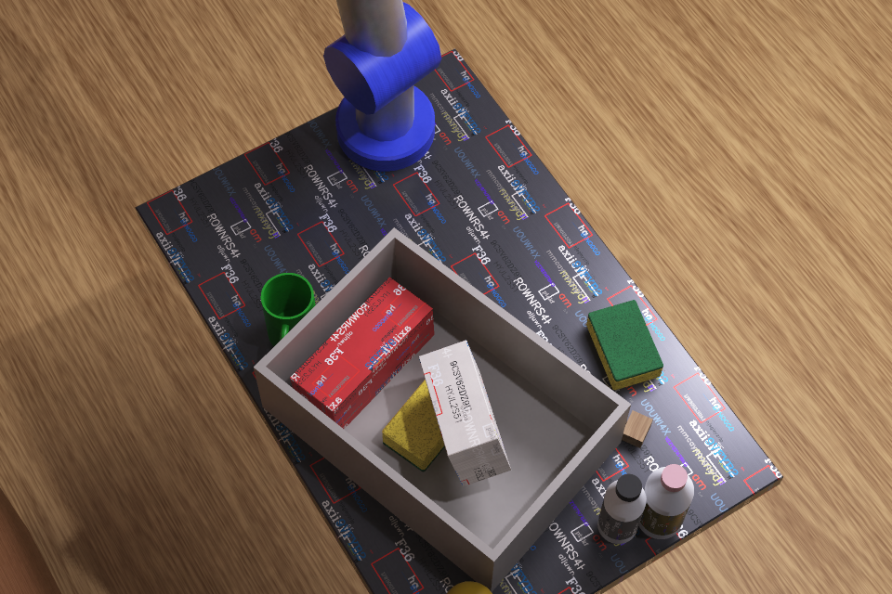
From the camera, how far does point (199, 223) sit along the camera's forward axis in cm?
216.1

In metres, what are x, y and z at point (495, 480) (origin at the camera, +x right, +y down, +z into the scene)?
(0.062, 0.230, 1.985)

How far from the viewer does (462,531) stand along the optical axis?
6.006ft

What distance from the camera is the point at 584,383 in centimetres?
193.1

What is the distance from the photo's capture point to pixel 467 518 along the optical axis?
196.1 centimetres

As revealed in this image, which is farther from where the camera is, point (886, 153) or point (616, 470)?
point (886, 153)

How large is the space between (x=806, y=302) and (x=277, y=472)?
3.472 ft

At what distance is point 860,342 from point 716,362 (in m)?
0.280

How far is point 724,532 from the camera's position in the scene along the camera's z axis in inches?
111.01

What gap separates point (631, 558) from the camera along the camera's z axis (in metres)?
1.942

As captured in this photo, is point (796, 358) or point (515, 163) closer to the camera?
point (515, 163)

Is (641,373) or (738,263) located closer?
(641,373)

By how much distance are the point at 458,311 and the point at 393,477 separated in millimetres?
278

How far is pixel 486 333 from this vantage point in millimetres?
2033

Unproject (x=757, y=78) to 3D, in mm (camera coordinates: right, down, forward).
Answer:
(647, -454, 3285)

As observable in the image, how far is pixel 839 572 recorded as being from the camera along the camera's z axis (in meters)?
2.787

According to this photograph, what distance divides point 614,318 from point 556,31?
1.408 m
